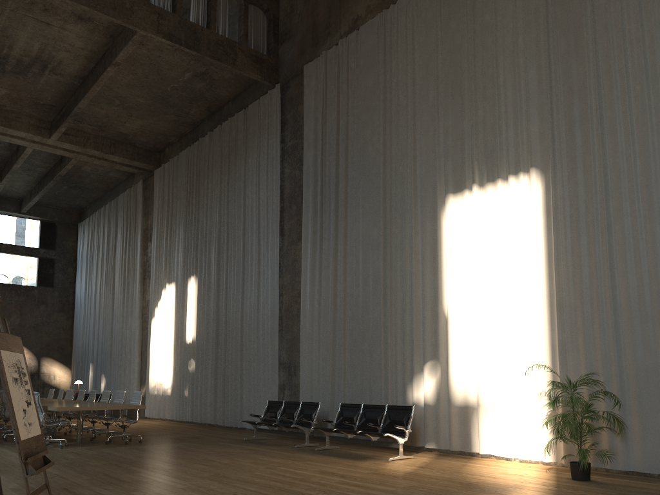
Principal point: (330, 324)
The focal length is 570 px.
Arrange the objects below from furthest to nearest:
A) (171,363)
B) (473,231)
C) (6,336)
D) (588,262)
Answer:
1. (171,363)
2. (473,231)
3. (588,262)
4. (6,336)

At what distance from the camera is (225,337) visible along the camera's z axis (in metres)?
15.4

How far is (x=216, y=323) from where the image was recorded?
51.6 ft

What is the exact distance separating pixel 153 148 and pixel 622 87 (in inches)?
632

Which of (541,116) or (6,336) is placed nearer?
(6,336)

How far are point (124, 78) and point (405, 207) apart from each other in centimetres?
950

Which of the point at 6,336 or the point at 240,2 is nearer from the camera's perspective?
the point at 6,336

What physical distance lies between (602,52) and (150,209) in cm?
1627

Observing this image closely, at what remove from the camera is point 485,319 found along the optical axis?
29.9 feet

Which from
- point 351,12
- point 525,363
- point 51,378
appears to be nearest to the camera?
point 525,363

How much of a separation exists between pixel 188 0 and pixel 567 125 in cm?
1513

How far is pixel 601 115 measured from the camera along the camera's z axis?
25.8 ft

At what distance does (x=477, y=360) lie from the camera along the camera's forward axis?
356 inches

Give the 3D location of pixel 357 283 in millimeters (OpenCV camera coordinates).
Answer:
(554, -813, 11466)

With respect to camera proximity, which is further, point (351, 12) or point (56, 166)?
point (56, 166)

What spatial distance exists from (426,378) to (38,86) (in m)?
13.6

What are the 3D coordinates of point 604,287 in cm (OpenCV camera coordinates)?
(370, -50, 764)

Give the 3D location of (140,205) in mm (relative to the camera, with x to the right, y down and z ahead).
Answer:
(-6983, -4371, 20837)

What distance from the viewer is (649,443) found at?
23.3 feet

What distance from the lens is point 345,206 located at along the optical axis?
468 inches

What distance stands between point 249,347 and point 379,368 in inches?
181

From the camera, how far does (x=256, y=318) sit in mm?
14169

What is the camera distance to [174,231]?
18352mm
